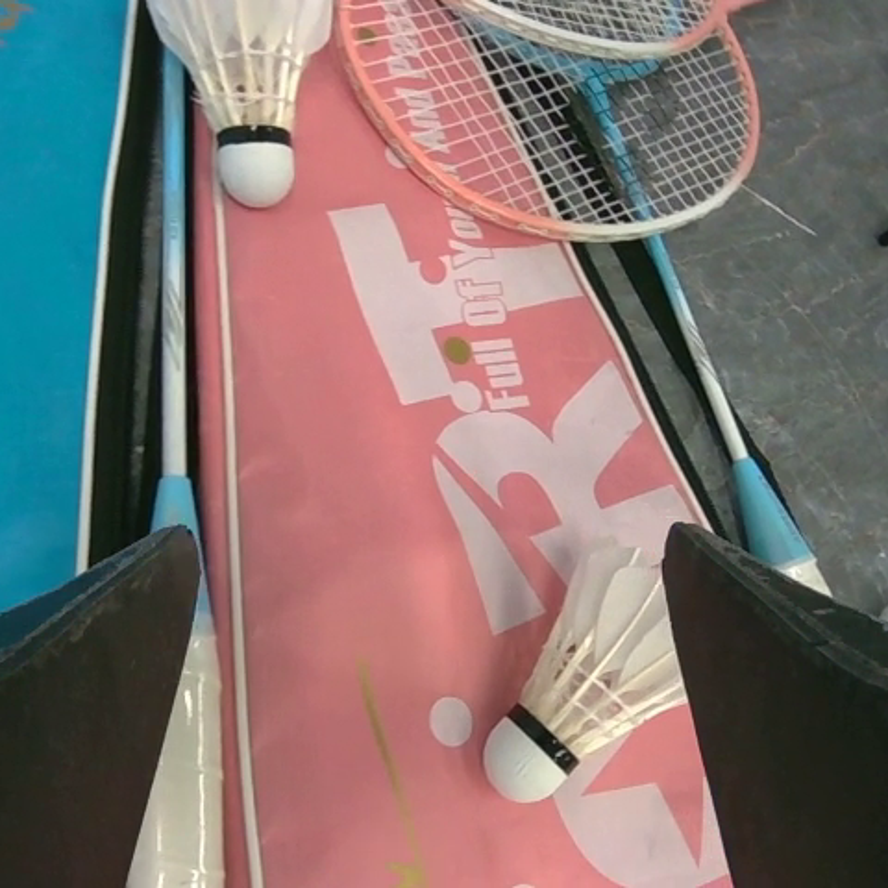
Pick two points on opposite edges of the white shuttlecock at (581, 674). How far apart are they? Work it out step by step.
Real span: about 4.0 cm
Opposite edges: (541, 654), (656, 713)
Span in pixels = sqrt((656 - 541)^2 + (713 - 654)^2) = 129 px
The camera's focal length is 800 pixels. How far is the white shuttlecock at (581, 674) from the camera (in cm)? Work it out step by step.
Distance = focal length * real span / span in pixels = 800 * 4.0 / 129 = 24.8 cm
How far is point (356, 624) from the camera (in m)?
0.258
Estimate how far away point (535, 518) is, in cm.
29.4
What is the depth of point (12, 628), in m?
0.096
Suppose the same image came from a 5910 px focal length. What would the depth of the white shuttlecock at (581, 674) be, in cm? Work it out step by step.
Distance = focal length * real span / span in pixels = 5910 * 4.0 / 129 = 183.3 cm
